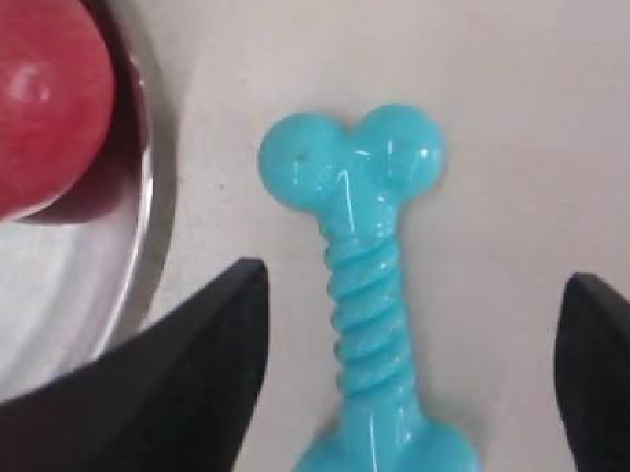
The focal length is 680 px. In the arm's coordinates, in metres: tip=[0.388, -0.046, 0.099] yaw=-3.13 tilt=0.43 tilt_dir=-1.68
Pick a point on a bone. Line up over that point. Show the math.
Bone: pixel (363, 299)
Spot straight below the gripper: (382, 273)
Error right in the picture ≈ -0.005 m
Error up in the picture ≈ -0.008 m
Picture right, in the arm's axes = (cos(yaw), sin(yaw)) = (cos(-3.13), sin(-3.13)) = (-1.000, -0.012)
Picture up, in the arm's axes = (-sin(yaw), cos(yaw)) = (0.012, -1.000)
Move = error right × picture right + error up × picture up = -0.005 × (-1.000, -0.012) + (-0.008) × (0.012, -1.000) = (0.005, 0.008) m
Target = tip + move = (0.388, -0.046) + (0.005, 0.008) = (0.393, -0.038) m
Distance to move = √(0.005² + 0.008²) = 0.009 m
Lined up to begin with (within 0.02 m)? 0.009 < 0.02, so yes
